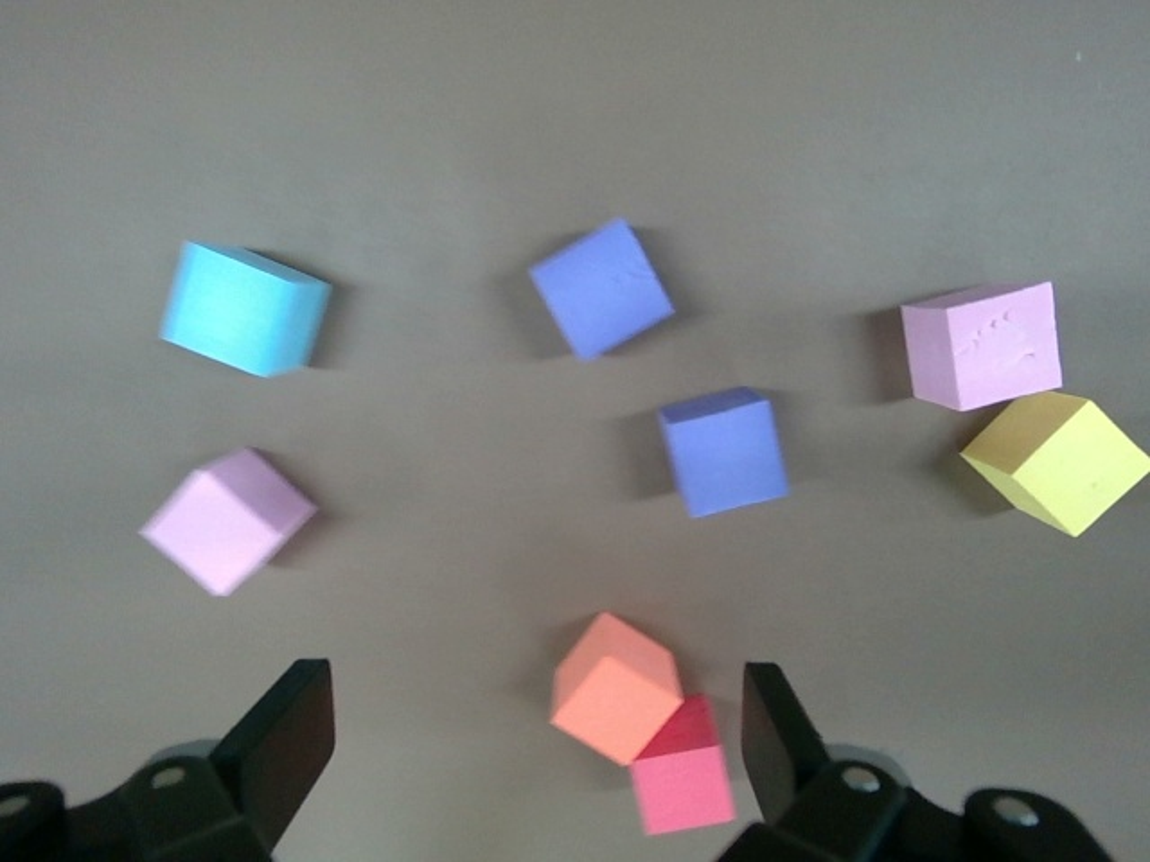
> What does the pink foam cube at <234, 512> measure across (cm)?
about 8.2 centimetres
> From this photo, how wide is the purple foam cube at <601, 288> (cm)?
about 6.1 centimetres
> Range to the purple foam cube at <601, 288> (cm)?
about 39.3 centimetres
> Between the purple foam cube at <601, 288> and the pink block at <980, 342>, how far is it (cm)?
about 22.1 centimetres
